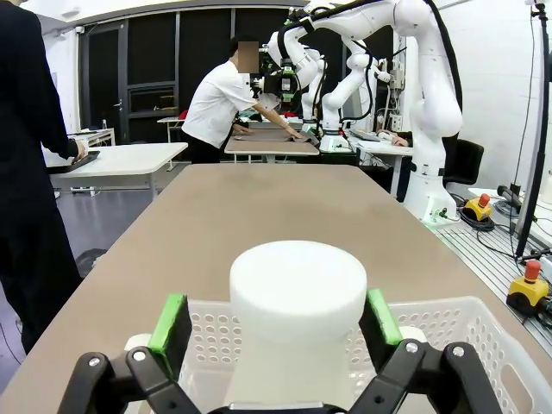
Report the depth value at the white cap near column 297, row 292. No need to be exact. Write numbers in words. ten centimetres
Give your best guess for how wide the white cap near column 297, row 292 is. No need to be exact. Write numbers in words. five centimetres
